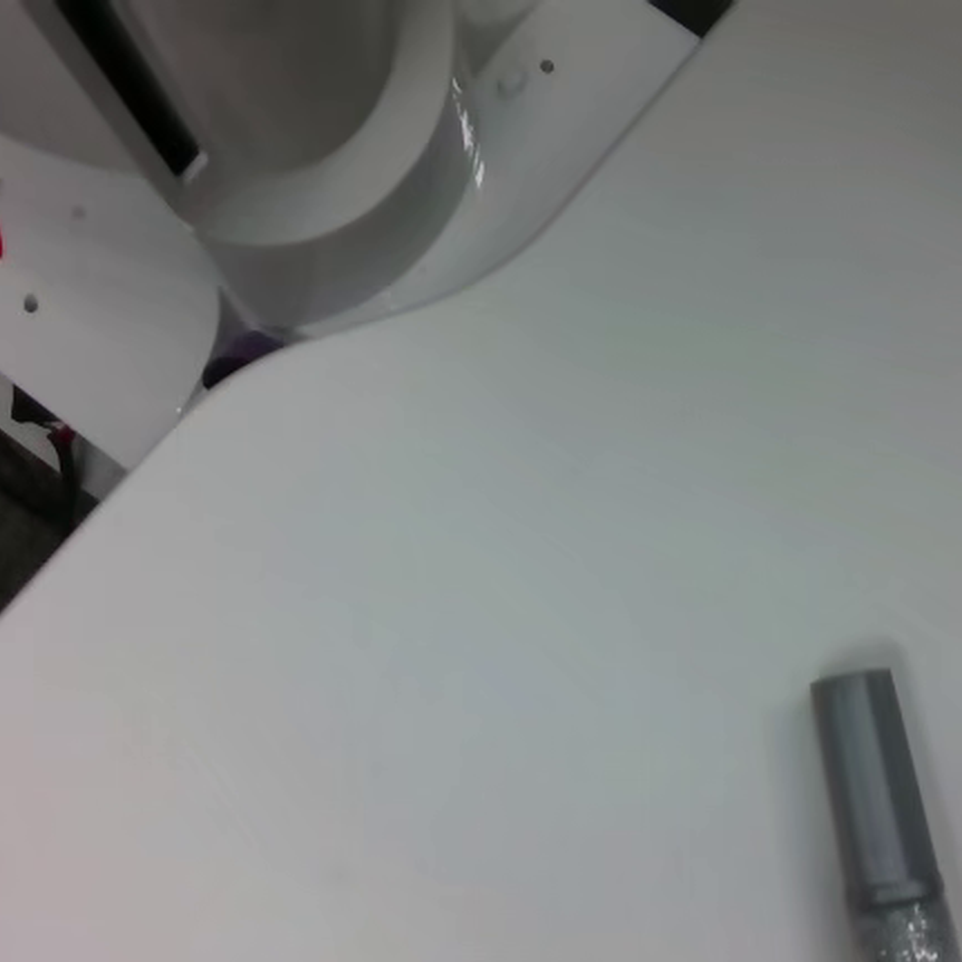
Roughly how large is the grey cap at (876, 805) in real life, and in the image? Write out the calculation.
Actual size ≈ 3.3 cm
Edges: (848, 675), (898, 902)
Size in pixels = √((898 − 848)² + (902 − 675)²) = 232 px
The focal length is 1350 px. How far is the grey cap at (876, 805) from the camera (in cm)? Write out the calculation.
Distance from the camera = focal length × actual size / size in pixels = 1350 × 3.3 / 232 = 19.2 cm
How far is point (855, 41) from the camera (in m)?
0.229
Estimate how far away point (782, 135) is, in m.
0.226
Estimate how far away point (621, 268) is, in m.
0.221
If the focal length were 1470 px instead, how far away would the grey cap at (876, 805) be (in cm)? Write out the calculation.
Distance from the camera = focal length × actual size / size in pixels = 1470 × 3.3 / 232 = 20.9 cm
